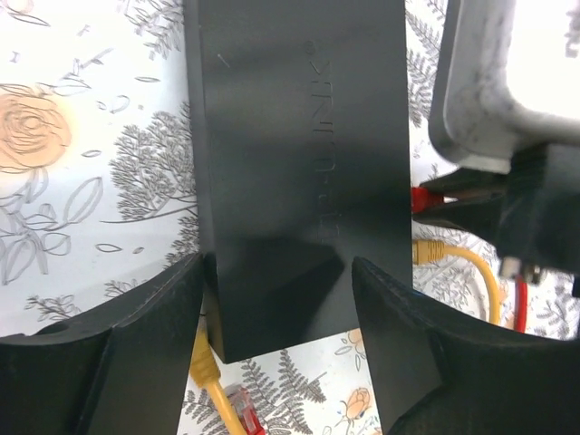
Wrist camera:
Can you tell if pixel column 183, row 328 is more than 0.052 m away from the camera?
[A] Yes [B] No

A

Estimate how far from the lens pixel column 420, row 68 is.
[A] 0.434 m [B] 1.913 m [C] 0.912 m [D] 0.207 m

D

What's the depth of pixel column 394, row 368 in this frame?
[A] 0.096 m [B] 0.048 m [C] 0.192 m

A

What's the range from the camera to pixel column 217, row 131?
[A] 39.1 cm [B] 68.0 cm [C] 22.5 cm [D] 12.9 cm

D

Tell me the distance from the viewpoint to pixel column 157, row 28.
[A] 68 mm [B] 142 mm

B

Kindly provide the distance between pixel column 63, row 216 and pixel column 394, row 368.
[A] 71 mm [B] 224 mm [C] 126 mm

C

